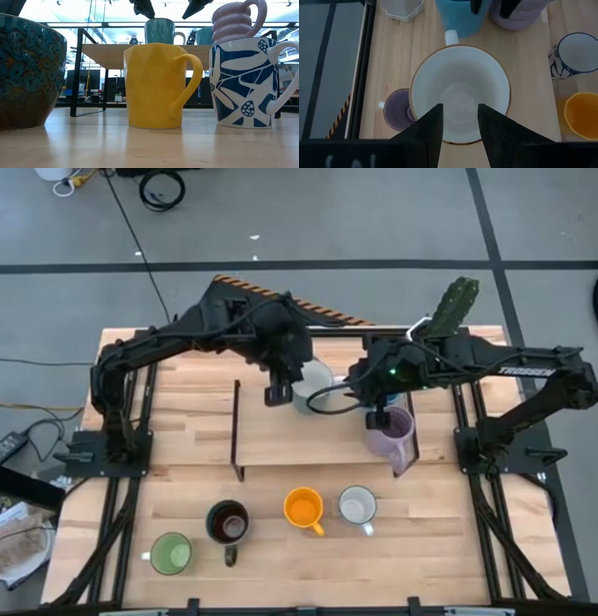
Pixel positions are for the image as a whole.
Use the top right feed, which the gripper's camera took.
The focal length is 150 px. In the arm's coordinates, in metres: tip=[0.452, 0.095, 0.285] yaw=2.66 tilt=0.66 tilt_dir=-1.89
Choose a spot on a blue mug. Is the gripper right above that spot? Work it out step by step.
Blue mug: at (458, 16)
Going straight down, the gripper lands at: (468, 126)
Offset right in the image ≈ -0.008 m
Offset up in the image ≈ 0.148 m
Image right, in the arm's axes = (cos(yaw), sin(yaw)) = (cos(2.66), sin(2.66)) = (-0.886, 0.463)
Image up, in the arm's axes = (-sin(yaw), cos(yaw)) = (-0.463, -0.886)
Move = offset right × image right + offset up × image up = -0.008 × (-0.886, 0.463) + 0.148 × (-0.463, -0.886) = (-0.061, -0.135) m
Target = tip + move = (0.452, 0.095) + (-0.061, -0.135) = (0.391, -0.040) m
Distance to move = √((-0.061)² + (-0.135)²) = 0.148 m
Lined up (within 0.02 m)? 0.148 ≥ 0.02, so no
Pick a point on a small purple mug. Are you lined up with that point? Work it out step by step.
Small purple mug: at (396, 110)
Going straight down, the gripper lands at: (468, 126)
Offset right in the image ≈ -0.157 m
Offset up in the image ≈ 0.033 m
Image right, in the arm's axes = (cos(yaw), sin(yaw)) = (cos(2.66), sin(2.66)) = (-0.886, 0.463)
Image up, in the arm's axes = (-sin(yaw), cos(yaw)) = (-0.463, -0.886)
Move = offset right × image right + offset up × image up = -0.157 × (-0.886, 0.463) + 0.033 × (-0.463, -0.886) = (0.124, -0.102) m
Target = tip + move = (0.452, 0.095) + (0.124, -0.102) = (0.576, -0.007) m
Distance to move = √(0.124² + (-0.102)²) = 0.161 m
Lined up (within 0.02 m)? 0.161 ≥ 0.02, so no
